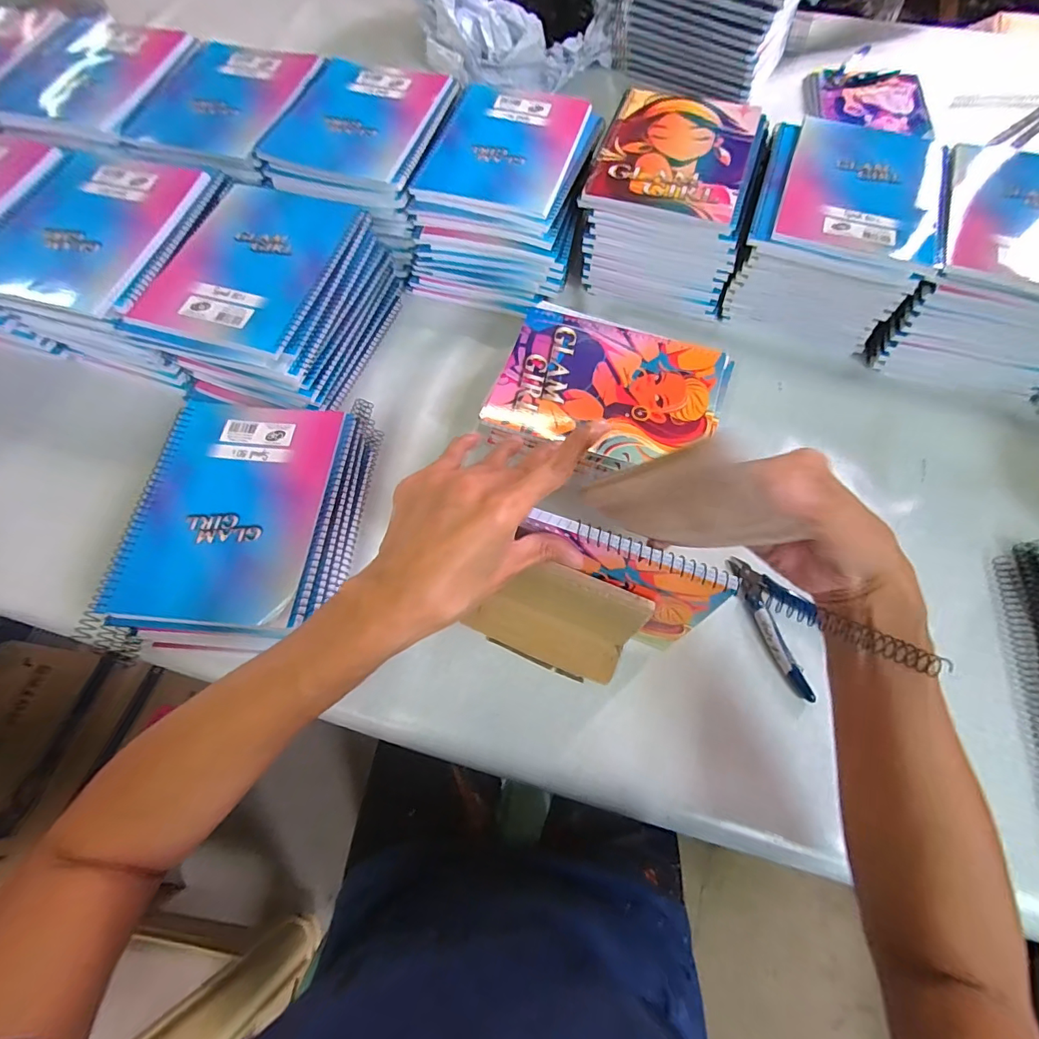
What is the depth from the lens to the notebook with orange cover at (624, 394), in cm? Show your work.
Edges: (502, 369), (717, 426)
True size across the view ~ 20.5 cm
Apparent size = sqrt((717 - 502)**2 + (426 - 369)**2) = 222 px
Focal length ~ 480 px
Distance from the camera = focal length * true size / apparent size = 480 * 20.5 / 222 = 44.3 cm
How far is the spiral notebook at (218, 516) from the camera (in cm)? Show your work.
Edges: (249, 407), (185, 630)
True size across the view ~ 19.4 cm
Apparent size = sqrt((249 - 185)**2 + (630 - 407)**2) = 232 px
Distance from the camera = focal length * true size / apparent size = 480 * 19.4 / 232 = 40.1 cm
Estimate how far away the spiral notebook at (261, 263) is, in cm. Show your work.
Edges: (123, 323), (363, 214)
True size across the view ~ 25.1 cm
Apparent size = sqrt((363 - 123)**2 + (323 - 214)**2) = 264 px
Distance from the camera = focal length * true size / apparent size = 480 * 25.1 / 264 = 45.6 cm
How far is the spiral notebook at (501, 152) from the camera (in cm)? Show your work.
Edges: (429, 152), (574, 181)
True size across the view ~ 16.1 cm
Apparent size = sqrt((574 - 429)**2 + (181 - 152)**2) = 148 px
Distance from the camera = focal length * true size / apparent size = 480 * 16.1 / 148 = 52.2 cm
